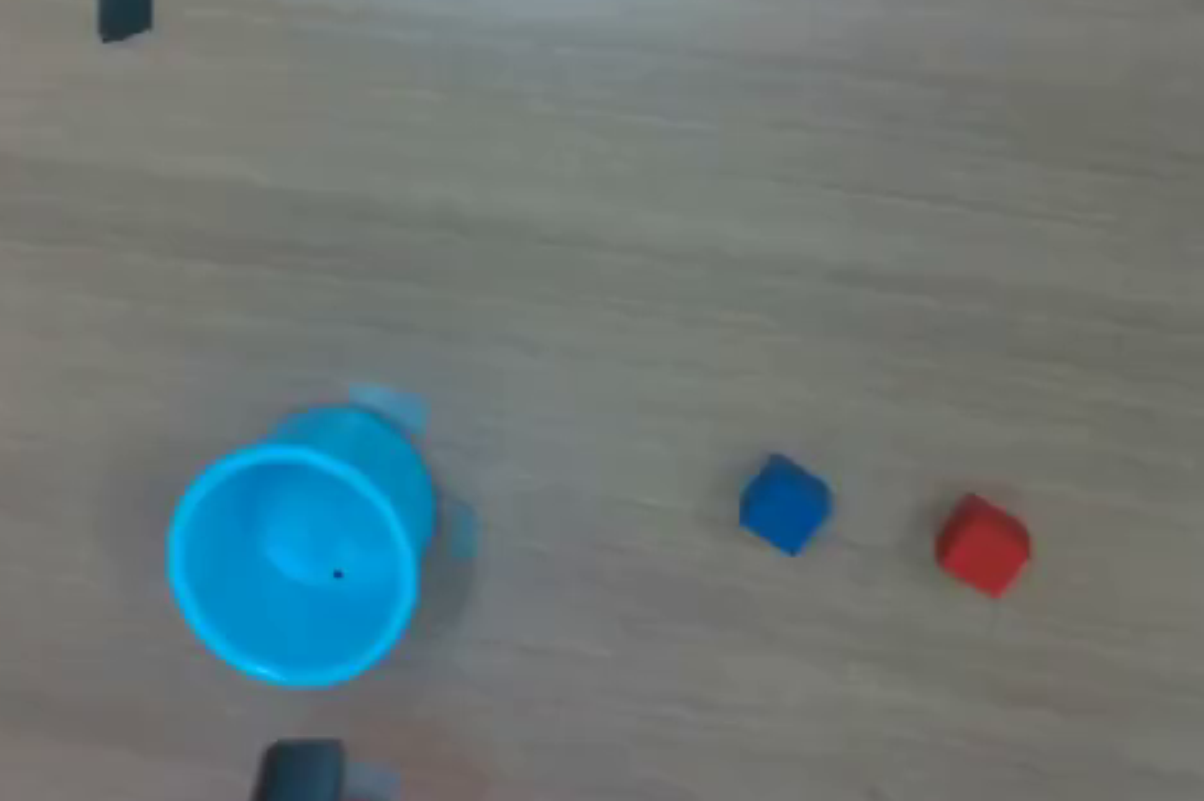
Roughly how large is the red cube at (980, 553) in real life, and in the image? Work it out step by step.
True size ≈ 3.0 cm
Edge pixels: (964, 582), (1003, 512)
Apparent size = √((1003 − 964)² + (582 − 512)²) = 80 px
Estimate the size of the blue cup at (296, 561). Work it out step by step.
True size ≈ 10.8 cm
Edge pixels: (193, 625), (430, 481)
Apparent size = √((430 − 193)² + (625 − 481)²) = 277 px
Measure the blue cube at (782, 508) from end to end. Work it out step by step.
True size ≈ 3.1 cm
Edge pixels: (764, 537), (807, 470)
Apparent size = √((807 − 764)² + (537 − 470)²) = 80 px
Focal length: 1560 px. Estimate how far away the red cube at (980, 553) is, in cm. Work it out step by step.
Distance = focal length × true size ÷ apparent size = 1560 × 3.0 ÷ 80 = 58.5 cm
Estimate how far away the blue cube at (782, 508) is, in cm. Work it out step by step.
Distance = focal length × true size ÷ apparent size = 1560 × 3.1 ÷ 80 = 60.5 cm
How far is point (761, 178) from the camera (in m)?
0.609
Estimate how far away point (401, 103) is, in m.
0.630
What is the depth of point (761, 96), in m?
0.602
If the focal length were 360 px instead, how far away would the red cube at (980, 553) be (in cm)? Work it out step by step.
Distance = focal length × true size ÷ apparent size = 360 × 3.0 ÷ 80 = 13.5 cm
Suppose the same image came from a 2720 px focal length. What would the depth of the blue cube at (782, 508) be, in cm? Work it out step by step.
Distance = focal length × true size ÷ apparent size = 2720 × 3.1 ÷ 80 = 105.4 cm
